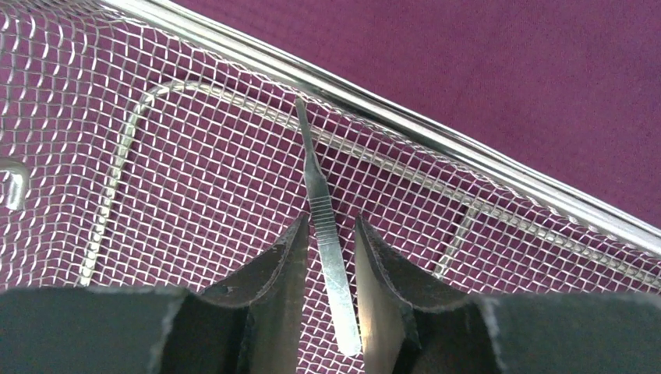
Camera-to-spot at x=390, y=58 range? The depth is 5.7 inches.
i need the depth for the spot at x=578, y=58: Close to 5.7 inches.
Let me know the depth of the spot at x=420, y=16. It's roughly 5.5 inches from the lens.
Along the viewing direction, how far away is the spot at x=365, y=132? It's 5.9 inches away.
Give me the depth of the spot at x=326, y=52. Somewhere near 5.6 inches.
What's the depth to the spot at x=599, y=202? About 6.2 inches from the camera.
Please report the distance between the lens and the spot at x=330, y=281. It's roughly 6.2 inches from the lens.
